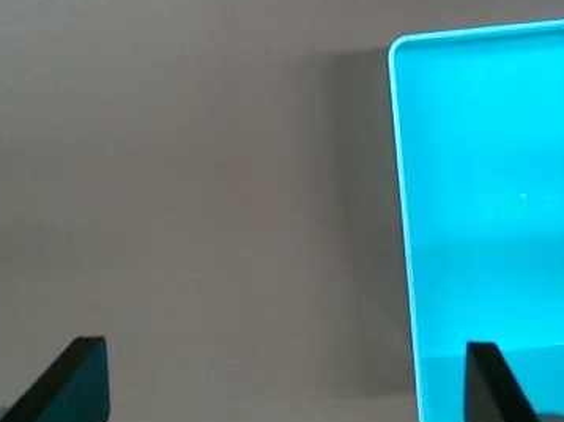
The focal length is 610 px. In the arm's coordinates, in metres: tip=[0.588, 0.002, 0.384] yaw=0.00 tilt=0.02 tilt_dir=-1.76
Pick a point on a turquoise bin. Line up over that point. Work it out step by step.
Turquoise bin: pixel (560, 139)
Going straight down, the gripper lands at: (317, 141)
Offset right in the image ≈ 0.214 m
Offset up in the image ≈ 0.000 m
Image right, in the arm's axes = (cos(yaw), sin(yaw)) = (cos(0.00), sin(0.00)) = (1.000, 0.000)
Image up, in the arm's axes = (-sin(yaw), cos(yaw)) = (0.000, 1.000)
Move = offset right × image right + offset up × image up = 0.214 × (1.000, 0.000) + 0.000 × (0.000, 1.000) = (0.214, 0.000) m
New position = tip + move = (0.588, 0.002) + (0.214, 0.000) = (0.802, 0.002) m
Distance to move = √(0.214² + 0.000²) = 0.214 m
Lined up already (within 0.02 m)? 0.214 ≥ 0.02, so no
